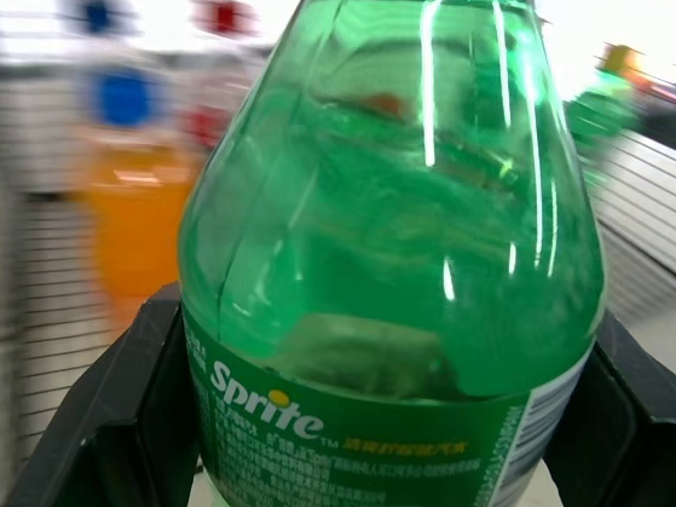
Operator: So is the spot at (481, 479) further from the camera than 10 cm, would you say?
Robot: no
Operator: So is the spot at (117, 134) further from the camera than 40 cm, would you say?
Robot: no
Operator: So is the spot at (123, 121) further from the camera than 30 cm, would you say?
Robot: no
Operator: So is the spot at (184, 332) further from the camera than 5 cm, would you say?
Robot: yes
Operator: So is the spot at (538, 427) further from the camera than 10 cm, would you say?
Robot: no
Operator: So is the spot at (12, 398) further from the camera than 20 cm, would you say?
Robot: yes
